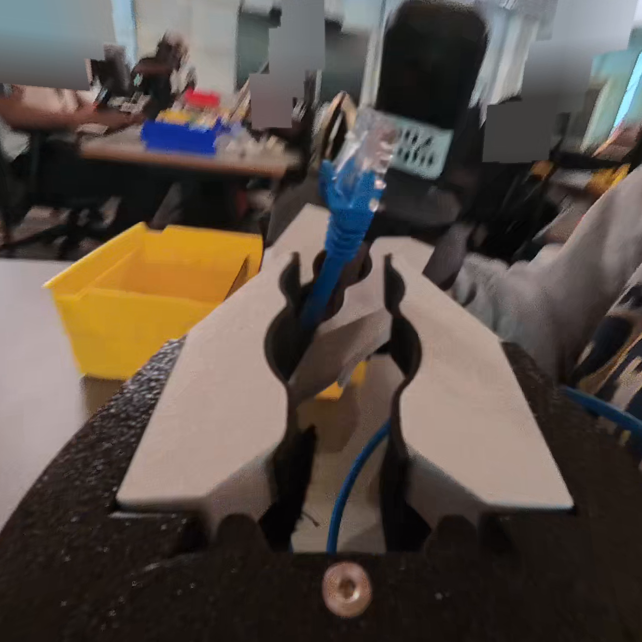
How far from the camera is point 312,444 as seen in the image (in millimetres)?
383

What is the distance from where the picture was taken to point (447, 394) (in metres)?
0.081

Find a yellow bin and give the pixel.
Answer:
[151,297]

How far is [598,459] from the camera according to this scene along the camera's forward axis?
0.068m

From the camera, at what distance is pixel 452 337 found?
3.70 inches

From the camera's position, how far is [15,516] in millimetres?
65

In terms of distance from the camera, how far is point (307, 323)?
0.138 m

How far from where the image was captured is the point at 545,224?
2.689m

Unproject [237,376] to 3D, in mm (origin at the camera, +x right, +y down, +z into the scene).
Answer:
(-16, 11, 86)

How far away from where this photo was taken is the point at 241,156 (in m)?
1.889

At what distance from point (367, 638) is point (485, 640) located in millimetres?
13

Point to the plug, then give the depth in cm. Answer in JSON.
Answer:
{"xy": [370, 135], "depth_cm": 9.7}

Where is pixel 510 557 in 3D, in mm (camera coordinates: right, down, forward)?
(26, 32, 58)
